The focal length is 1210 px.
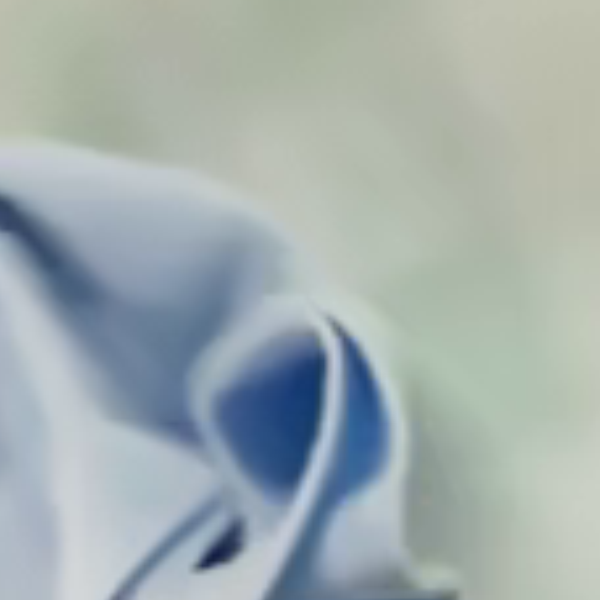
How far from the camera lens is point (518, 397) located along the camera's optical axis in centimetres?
22.6

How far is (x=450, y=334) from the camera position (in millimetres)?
232

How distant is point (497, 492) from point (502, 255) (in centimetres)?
4.7

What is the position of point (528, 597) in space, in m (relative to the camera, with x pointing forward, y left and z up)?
(0.237, -0.045, -0.058)

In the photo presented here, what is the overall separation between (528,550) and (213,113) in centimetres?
10.6

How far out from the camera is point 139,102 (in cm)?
25.4

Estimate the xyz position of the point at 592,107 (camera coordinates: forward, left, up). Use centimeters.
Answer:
(19.9, -4.6, 3.0)

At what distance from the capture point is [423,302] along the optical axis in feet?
0.770

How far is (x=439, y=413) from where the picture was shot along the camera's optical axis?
237 millimetres

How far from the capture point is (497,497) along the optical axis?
0.235m

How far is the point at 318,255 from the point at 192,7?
5.4 cm

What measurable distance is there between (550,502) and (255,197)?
8.3 centimetres

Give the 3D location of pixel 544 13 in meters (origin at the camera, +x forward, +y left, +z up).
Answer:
(0.196, -0.038, 0.044)

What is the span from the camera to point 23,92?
270mm

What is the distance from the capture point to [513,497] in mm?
233

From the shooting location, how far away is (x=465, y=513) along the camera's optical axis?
0.239 m

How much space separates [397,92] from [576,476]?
77 millimetres

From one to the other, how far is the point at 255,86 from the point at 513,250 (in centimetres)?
5.9
